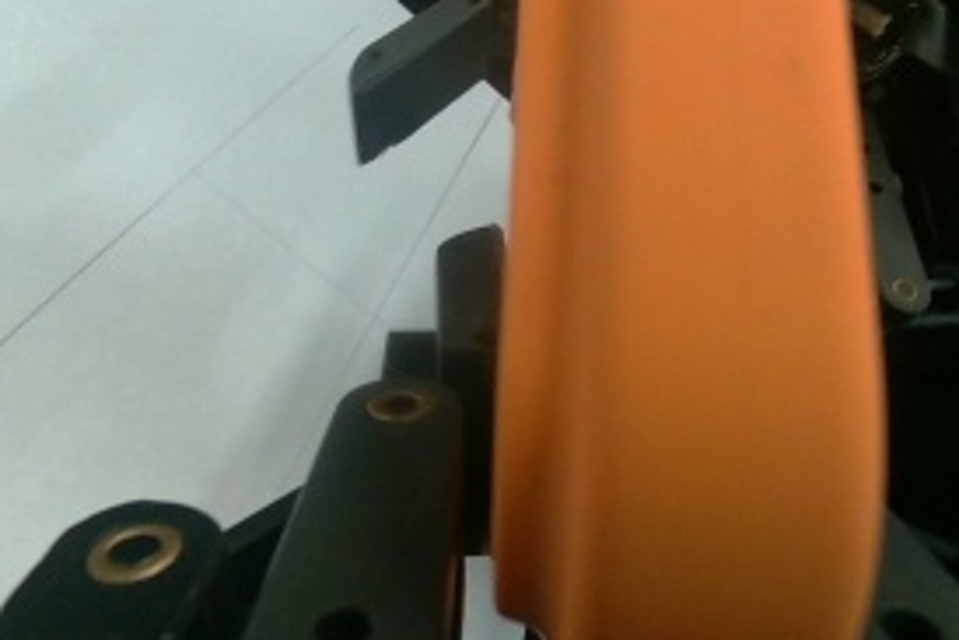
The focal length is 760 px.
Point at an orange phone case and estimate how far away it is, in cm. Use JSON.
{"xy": [691, 442], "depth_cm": 5.0}
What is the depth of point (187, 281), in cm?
26.7
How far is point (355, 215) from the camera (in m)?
0.34
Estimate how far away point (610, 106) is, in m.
0.06
